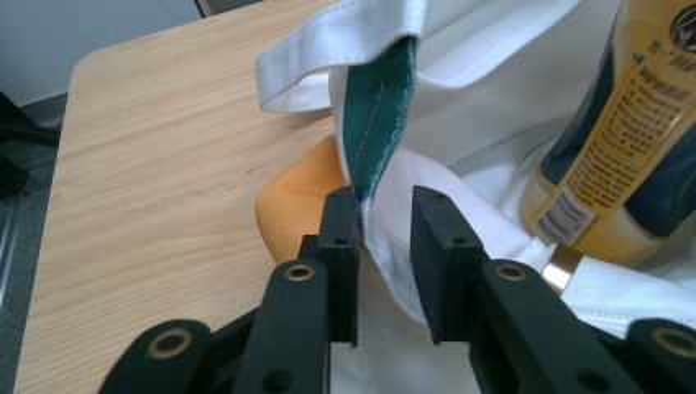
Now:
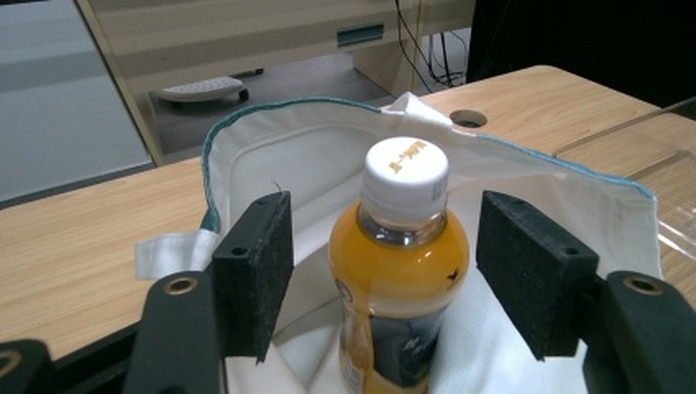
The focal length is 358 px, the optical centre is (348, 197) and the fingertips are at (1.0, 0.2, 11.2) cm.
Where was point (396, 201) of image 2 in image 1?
out of view
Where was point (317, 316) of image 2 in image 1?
[489, 156]
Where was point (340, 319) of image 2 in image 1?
[521, 158]
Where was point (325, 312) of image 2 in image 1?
[499, 152]
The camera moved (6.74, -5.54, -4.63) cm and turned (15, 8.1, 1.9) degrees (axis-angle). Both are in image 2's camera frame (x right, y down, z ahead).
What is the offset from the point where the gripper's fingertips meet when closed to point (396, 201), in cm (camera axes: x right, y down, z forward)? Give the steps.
Match in image 1: out of view, so can't triangulate
Estimated depth ≈ 12.0 cm
Right of the camera = (x - centre x) * depth / focal length = (396 - 348) * 12.0 / 358 = 1.6 cm
Down from the camera = (y - centre y) * depth / focal length = (201 - 197) * 12.0 / 358 = 0.1 cm
From the fingertips = (right, down, depth) - fingertips = (1.6, 0.1, 12.0) - (1.0, 0.2, 11.2) = (0.6, -0.1, 0.8) cm
Between the fingers? maybe
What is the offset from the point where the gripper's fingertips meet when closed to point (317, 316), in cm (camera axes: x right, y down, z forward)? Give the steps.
Match in image 1: (489, 156)
Lens distortion: small
Without the rotation = (489, 156) rotated by (-15, -8.1, -1.9) degrees = (434, 246)
Shift in x = 434 - 317 = 117 px
Pixels from centre = 434 - 348 = 86 px
Depth = (focal length * move right - pixels from centre * move ahead) / shift = (358 * 6.74 - 86 * (-4.63)) / 117 = (2412.92 - (-398.18)) / 117 = 2811.1 / 117 = 24.0 cm
Right of the camera = (x - centre x) * depth / focal length = (317 - 348) * 24.0 / 358 = -2.1 cm
Down from the camera = (y - centre y) * depth / focal length = (316 - 197) * 24.0 / 358 = 8.0 cm
From the fingertips = (right, down, depth) - fingertips = (-2.1, 8.0, 24.0) - (1.0, 0.2, 11.2) = (-3.1, 7.8, 12.8) cm
Between the fingers? no
